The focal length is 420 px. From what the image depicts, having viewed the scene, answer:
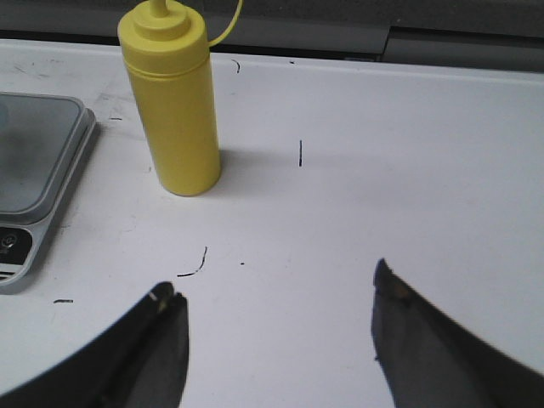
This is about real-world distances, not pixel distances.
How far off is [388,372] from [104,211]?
1.135 ft

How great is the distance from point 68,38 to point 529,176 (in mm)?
574

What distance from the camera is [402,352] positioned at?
92 millimetres

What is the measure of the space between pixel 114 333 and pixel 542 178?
477 mm

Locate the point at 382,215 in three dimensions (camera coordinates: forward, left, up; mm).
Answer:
(404, -109, -21)

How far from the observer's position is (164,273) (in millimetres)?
360

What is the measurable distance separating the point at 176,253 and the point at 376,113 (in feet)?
0.920

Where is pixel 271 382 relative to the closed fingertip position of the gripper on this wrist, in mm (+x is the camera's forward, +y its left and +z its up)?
(194, 1, -107)

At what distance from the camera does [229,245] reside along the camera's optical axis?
1.240 ft

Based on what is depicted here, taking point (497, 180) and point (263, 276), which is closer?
point (263, 276)

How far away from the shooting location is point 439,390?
73mm

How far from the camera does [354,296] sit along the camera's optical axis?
354mm

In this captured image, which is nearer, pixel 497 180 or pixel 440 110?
pixel 497 180

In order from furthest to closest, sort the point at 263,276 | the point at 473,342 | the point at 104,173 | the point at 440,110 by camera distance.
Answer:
the point at 440,110 > the point at 104,173 > the point at 263,276 > the point at 473,342

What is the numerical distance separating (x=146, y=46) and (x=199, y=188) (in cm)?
15.2

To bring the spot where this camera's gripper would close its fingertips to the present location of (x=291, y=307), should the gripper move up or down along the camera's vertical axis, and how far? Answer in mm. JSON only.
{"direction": "down", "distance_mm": 61}

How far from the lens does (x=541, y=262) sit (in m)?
0.379

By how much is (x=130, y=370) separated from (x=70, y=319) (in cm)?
29.6

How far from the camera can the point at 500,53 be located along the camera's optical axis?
533 millimetres

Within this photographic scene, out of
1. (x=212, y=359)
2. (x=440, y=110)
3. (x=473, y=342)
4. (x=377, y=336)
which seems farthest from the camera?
(x=440, y=110)

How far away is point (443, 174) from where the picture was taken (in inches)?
17.19

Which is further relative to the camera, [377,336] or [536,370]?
[536,370]

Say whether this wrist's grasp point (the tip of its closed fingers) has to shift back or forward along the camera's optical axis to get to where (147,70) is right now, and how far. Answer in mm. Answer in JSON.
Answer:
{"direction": "forward", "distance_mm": 174}

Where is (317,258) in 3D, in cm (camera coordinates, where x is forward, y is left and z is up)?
(37.3, -4.3, -5.8)

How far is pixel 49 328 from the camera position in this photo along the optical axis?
1.077 feet

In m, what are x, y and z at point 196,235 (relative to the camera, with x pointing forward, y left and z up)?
(0.383, 0.066, -0.037)

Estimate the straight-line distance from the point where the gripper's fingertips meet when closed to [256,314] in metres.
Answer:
0.234
